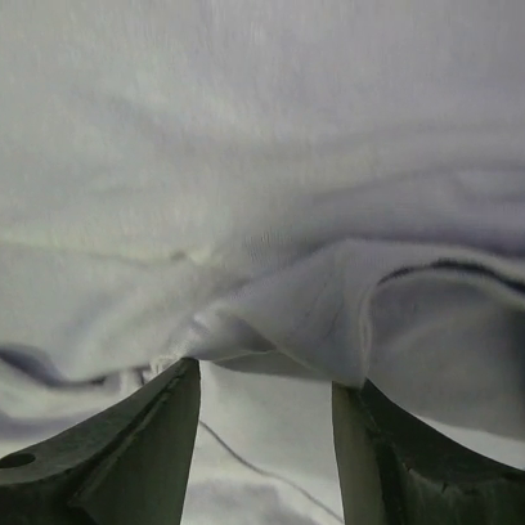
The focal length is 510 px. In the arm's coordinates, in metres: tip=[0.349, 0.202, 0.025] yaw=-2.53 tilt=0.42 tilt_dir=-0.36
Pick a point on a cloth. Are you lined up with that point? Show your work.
Cloth: at (285, 323)
Where the gripper would land: (268, 360)
Gap right in the picture ≈ 0.008 m
Gap up in the picture ≈ 0.018 m
Picture right, in the arm's axes = (cos(yaw), sin(yaw)) = (cos(-2.53), sin(-2.53)) = (-0.819, -0.574)
Picture up, in the arm's axes = (-sin(yaw), cos(yaw)) = (0.574, -0.819)
Move = gap right · picture right + gap up · picture up = 0.008 · (-0.819, -0.574) + 0.018 · (0.574, -0.819) = (0.004, -0.019) m
Goal = tip + move = (0.349, 0.202) + (0.004, -0.019) = (0.353, 0.183) m
Distance to move = √(0.004² + (-0.019)²) = 0.019 m
Lined up (within 0.02 m)? 0.019 < 0.02, so yes
